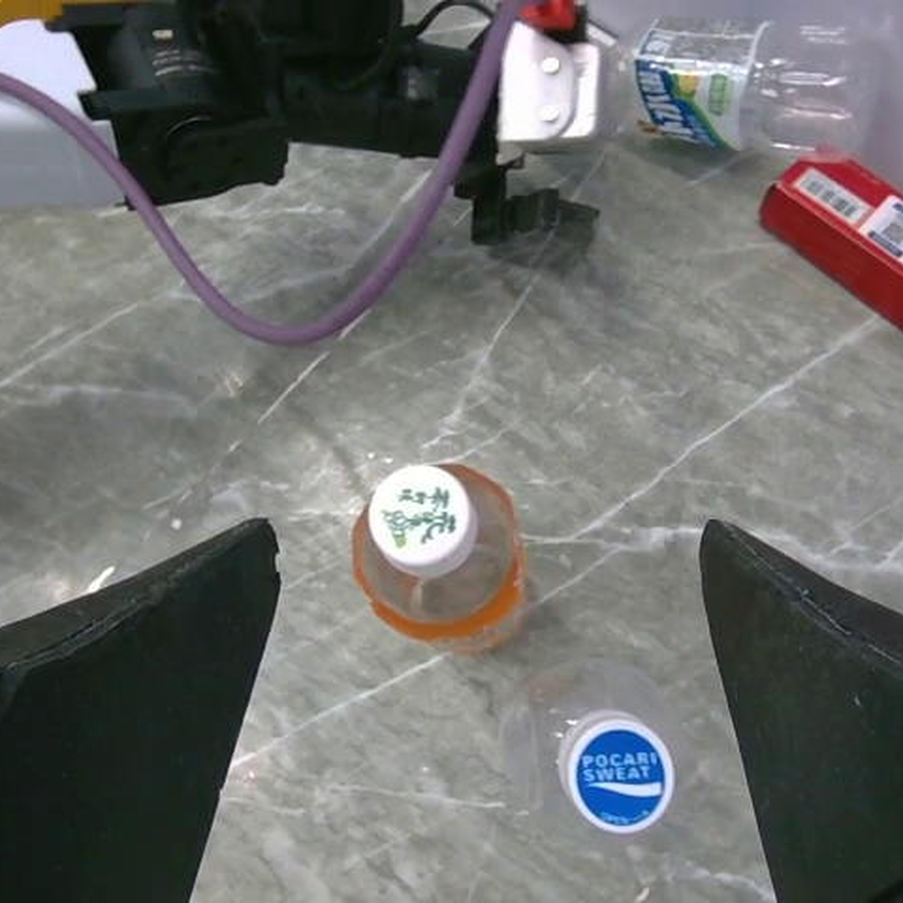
Query: If a flashlight at the blue cap @ [617, 772] were aimed straight at the white cap @ [424, 516], which way across the photo would its beam point, right or left?
Result: left
Query: Measured horizontally, which is nearer the left border of the photo: the white cap @ [424, 516] or the blue cap @ [617, 772]?
Result: the white cap
Query: Rejecting the object shown higher in the frame, which of the orange bottle @ [461, 602] or the blue cap @ [617, 772] would be chosen?
Result: the blue cap
Query: With y growing downward, would a filter keeping objects whose y is smaller than the y of the orange bottle @ [461, 602] keep the blue cap @ [617, 772]?
Result: no
